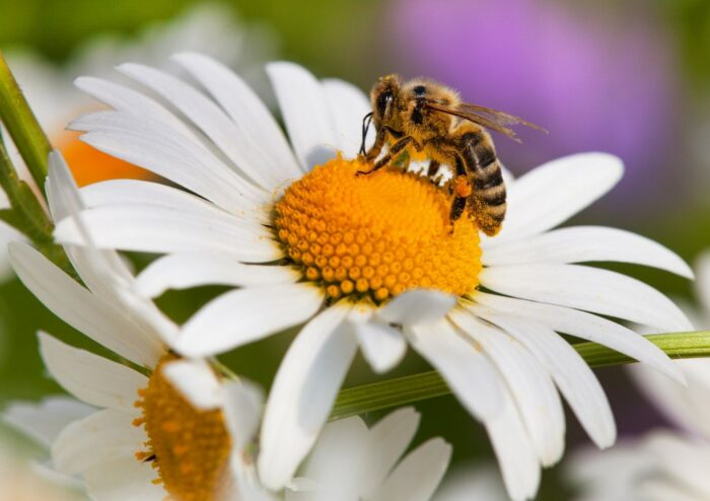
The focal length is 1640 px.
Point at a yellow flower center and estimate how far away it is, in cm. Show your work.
Pixel: (376, 233)
Edge pixels: (275, 207), (480, 258)
Apparent size = √((480 − 275)² + (258 − 207)²) = 211 px
Actual size ≈ 1.4 cm
Depth = focal length × actual size ÷ apparent size = 1640 × 1.4 ÷ 211 = 10.9 cm
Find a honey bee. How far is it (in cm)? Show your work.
Pixel: (443, 142)
Edge pixels: (374, 85), (504, 193)
Apparent size = √((504 − 374)² + (193 − 85)²) = 169 px
Actual size ≈ 1.3 cm
Depth = focal length × actual size ÷ apparent size = 1640 × 1.3 ÷ 169 = 12.6 cm
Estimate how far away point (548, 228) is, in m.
0.127
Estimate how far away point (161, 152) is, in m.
0.109
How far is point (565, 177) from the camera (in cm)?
13.1
